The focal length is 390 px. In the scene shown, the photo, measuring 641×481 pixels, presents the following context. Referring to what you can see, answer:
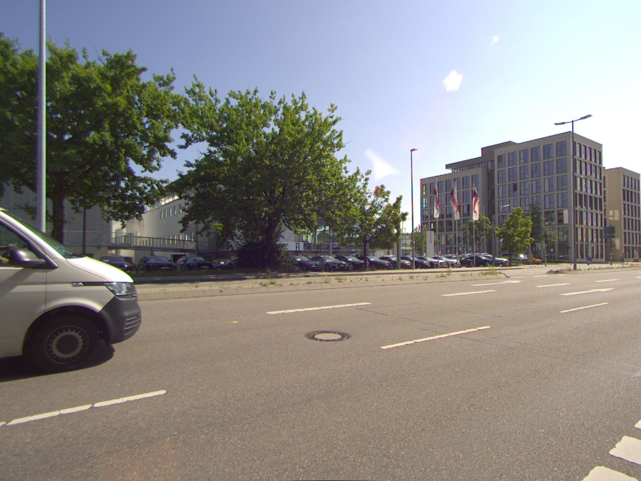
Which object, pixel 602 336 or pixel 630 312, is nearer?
pixel 602 336

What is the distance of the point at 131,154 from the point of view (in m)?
19.9

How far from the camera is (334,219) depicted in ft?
95.1

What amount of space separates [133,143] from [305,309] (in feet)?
42.3

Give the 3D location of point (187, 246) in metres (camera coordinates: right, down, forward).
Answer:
(-15.45, 0.69, 46.34)

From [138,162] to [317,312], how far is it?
16382 millimetres

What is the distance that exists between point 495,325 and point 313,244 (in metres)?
45.0

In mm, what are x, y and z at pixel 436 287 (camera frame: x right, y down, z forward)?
(4016, 1549, 13504)

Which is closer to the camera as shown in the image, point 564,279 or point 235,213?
point 564,279

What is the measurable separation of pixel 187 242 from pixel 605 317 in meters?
47.8

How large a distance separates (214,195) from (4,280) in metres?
19.5

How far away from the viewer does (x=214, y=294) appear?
11050 mm

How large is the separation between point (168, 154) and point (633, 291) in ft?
71.2

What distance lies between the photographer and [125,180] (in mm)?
21676

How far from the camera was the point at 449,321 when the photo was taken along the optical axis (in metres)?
7.58

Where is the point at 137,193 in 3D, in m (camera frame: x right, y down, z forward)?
(-9.89, -2.44, 21.63)

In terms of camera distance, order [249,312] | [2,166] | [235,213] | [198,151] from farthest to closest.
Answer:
[198,151]
[235,213]
[2,166]
[249,312]

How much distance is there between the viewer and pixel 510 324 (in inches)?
289

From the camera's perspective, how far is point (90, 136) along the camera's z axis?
16071 mm

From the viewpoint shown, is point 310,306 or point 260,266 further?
point 260,266

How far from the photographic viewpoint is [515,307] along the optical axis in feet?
30.5

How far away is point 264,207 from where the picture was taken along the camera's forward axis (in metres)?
25.8

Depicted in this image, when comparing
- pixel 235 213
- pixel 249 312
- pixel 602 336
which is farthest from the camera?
pixel 235 213
